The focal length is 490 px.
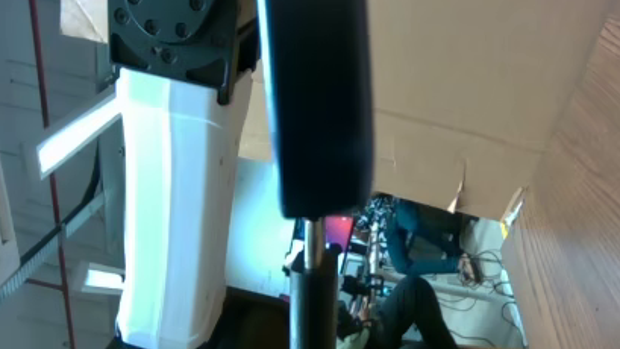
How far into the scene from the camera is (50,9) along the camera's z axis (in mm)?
3441

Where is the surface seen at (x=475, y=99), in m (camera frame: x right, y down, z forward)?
(0.265, -0.119, 0.785)

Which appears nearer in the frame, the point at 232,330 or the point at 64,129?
the point at 232,330

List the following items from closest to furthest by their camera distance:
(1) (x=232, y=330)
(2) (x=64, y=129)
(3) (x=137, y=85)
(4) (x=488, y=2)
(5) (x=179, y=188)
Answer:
(3) (x=137, y=85) → (5) (x=179, y=188) → (1) (x=232, y=330) → (4) (x=488, y=2) → (2) (x=64, y=129)

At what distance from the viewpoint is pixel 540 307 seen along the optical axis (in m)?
0.66

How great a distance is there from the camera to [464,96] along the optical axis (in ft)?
2.58

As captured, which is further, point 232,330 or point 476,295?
point 476,295

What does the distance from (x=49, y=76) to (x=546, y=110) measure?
361.2 centimetres

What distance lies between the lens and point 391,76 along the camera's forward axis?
0.80 m

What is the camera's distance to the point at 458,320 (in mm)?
3305

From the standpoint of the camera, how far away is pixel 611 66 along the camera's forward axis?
0.65 m

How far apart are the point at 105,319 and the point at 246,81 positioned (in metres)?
5.08

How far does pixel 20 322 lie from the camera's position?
3.81 m

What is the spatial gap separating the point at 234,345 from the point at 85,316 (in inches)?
185.01

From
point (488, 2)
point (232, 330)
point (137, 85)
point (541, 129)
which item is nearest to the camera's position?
point (137, 85)

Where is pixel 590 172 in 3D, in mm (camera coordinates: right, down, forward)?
(365, -3, 624)

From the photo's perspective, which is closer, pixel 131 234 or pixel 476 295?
pixel 131 234

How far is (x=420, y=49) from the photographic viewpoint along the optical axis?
0.77 m

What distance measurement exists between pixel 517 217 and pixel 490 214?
0.05 meters

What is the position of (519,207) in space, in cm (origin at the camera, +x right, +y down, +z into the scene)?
(36.1, 5.6, 83.2)

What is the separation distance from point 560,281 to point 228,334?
1.572 feet

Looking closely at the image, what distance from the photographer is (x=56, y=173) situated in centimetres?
370.1

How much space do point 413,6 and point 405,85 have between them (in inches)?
4.72
